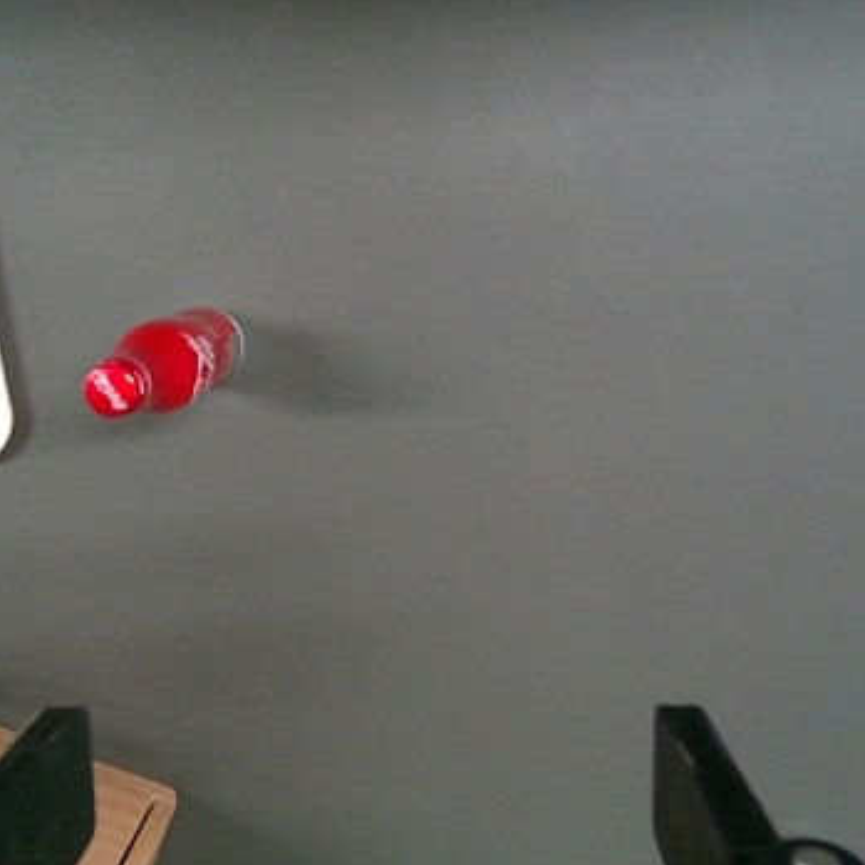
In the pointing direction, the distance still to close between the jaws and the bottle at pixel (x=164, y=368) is 13 inches.
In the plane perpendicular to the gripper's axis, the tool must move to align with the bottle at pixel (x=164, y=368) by 5 inches left and 1 inch up.
